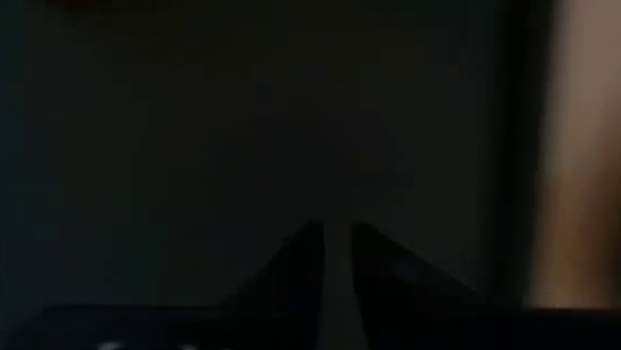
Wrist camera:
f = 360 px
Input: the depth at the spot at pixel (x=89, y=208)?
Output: Around 0.181 m
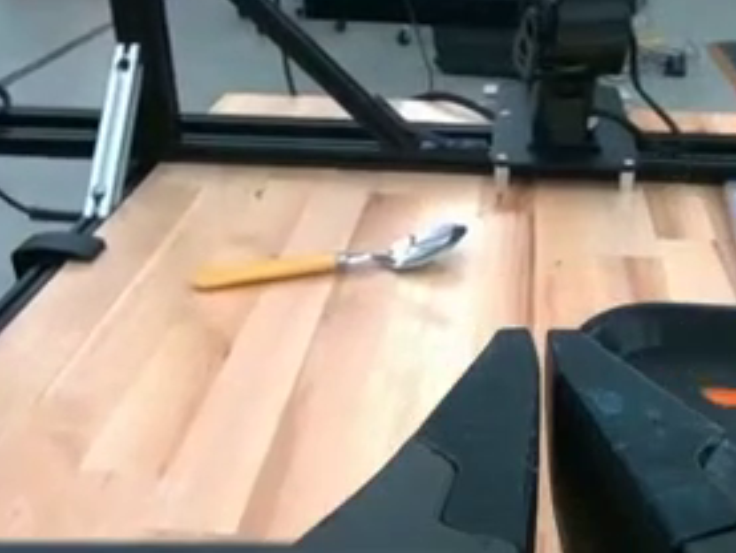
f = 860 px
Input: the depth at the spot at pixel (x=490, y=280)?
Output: Around 0.597 m
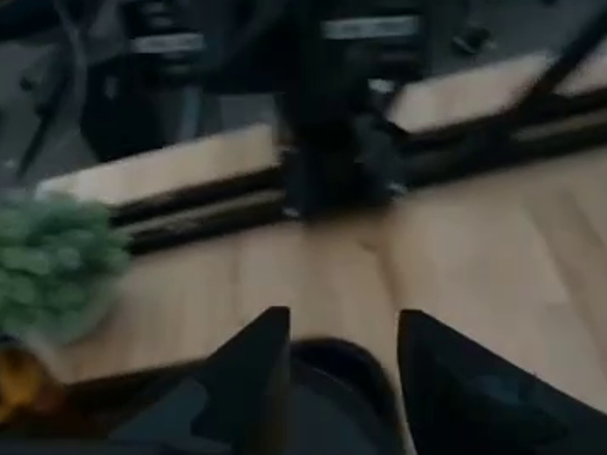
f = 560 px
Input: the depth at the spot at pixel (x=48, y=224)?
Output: Around 0.462 m
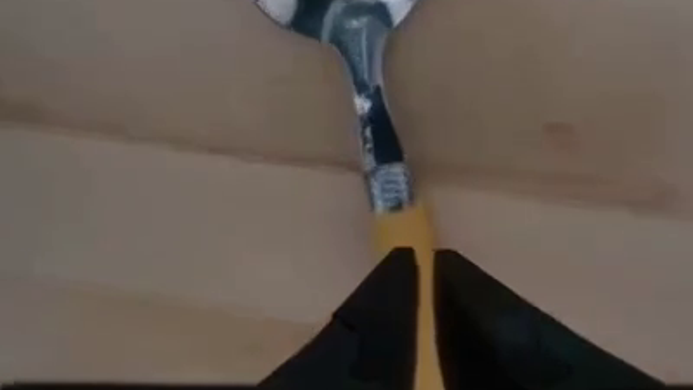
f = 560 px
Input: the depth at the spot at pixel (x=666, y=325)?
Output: Around 0.147 m
